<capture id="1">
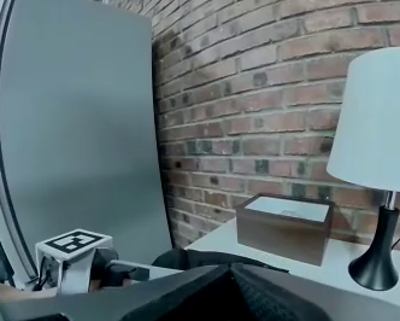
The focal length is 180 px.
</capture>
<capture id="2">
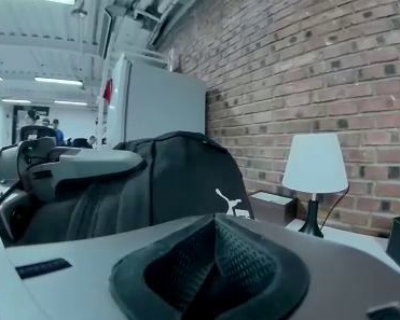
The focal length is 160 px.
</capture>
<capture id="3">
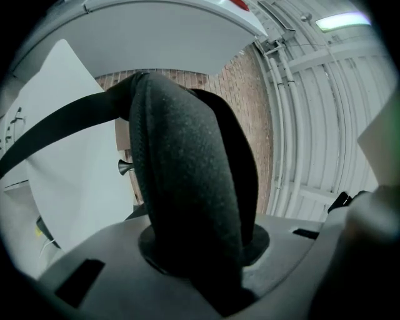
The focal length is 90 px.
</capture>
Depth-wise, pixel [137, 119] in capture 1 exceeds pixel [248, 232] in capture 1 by 256 mm.
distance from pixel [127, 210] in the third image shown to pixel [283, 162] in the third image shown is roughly 1794 mm
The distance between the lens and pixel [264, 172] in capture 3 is 1202 mm.
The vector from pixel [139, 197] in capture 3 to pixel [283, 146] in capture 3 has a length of 1755 mm.
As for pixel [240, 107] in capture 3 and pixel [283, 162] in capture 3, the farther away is pixel [283, 162] in capture 3.
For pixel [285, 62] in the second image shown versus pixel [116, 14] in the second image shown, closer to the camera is pixel [285, 62] in the second image shown.
